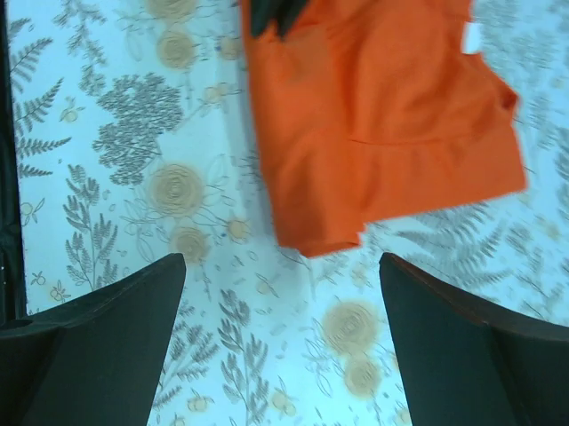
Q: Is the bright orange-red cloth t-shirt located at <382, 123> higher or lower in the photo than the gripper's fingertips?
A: higher
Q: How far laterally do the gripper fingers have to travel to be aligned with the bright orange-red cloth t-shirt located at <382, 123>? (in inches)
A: right 3.0 inches
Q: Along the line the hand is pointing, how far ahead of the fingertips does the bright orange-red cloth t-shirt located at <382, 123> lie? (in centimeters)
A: 14.7 centimeters
